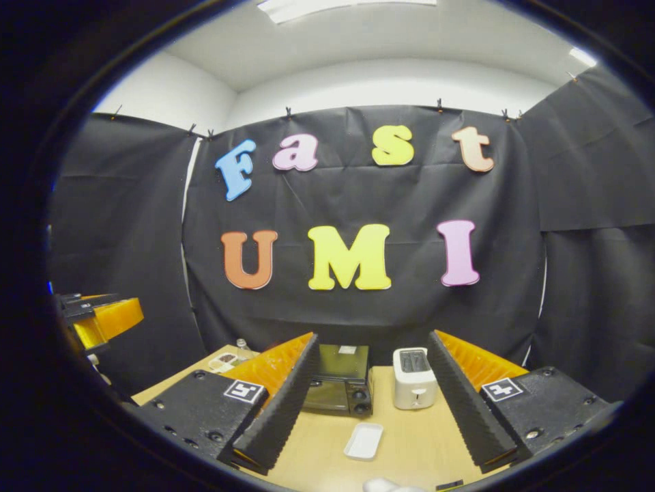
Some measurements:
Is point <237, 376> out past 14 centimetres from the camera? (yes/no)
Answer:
No
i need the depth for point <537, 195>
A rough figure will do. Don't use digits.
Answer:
Sixty-four centimetres
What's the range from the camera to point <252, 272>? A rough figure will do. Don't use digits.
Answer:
Ninety-nine centimetres
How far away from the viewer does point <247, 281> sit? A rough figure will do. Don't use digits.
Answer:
Ninety-eight centimetres
